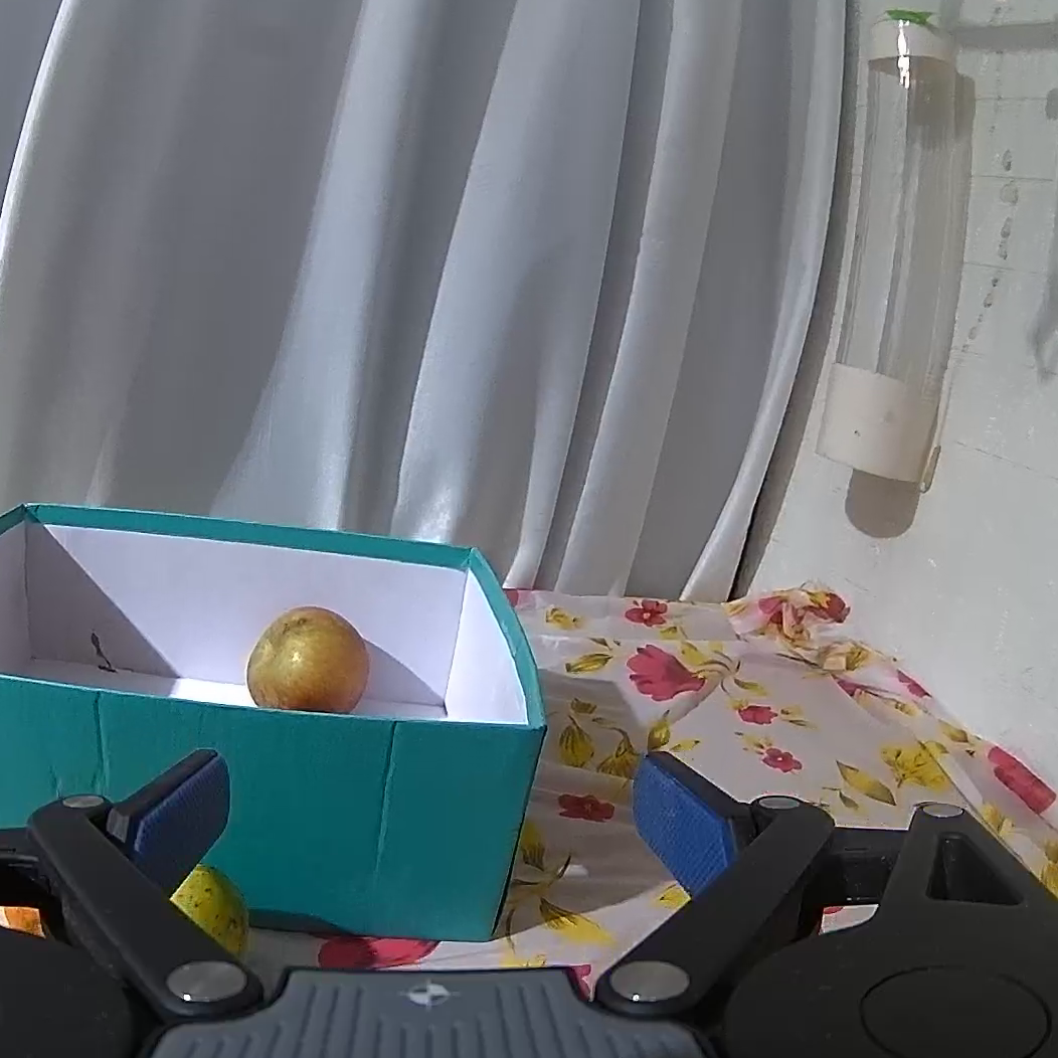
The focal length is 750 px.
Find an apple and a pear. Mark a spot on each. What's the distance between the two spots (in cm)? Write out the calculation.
Apple: pixel (309, 661), depth ≈ 39.9 cm
Pear: pixel (215, 907), depth ≈ 22.7 cm
Difference in the image plane ≈ 6.7 cm
Depth difference = 39.9 - 22.7 = 17.2 cm
Straight-line distance = sqrt(difference in the image plane^2 + depth difference^2) = sqrt(6.7^2 + 17.2^2) = 18.5 cm
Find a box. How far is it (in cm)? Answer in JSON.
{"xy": [319, 791], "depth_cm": 25.7}
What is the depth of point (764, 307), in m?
0.637
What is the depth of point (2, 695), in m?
0.235
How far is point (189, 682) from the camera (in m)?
0.458
